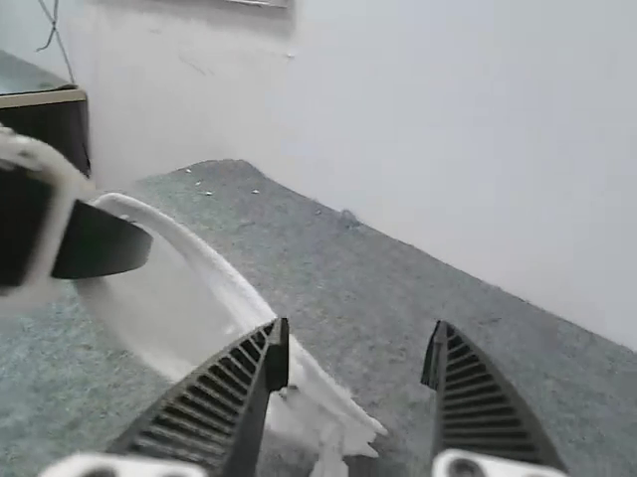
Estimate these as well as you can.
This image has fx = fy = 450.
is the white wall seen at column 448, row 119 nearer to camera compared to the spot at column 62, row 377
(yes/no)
no
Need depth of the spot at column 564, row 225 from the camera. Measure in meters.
0.45 meters
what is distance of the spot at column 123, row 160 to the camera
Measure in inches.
47 inches
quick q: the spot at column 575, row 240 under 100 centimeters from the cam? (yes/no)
yes
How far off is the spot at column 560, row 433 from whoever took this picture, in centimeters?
34 centimeters
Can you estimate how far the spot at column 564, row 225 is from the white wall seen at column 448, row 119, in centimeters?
17 centimeters
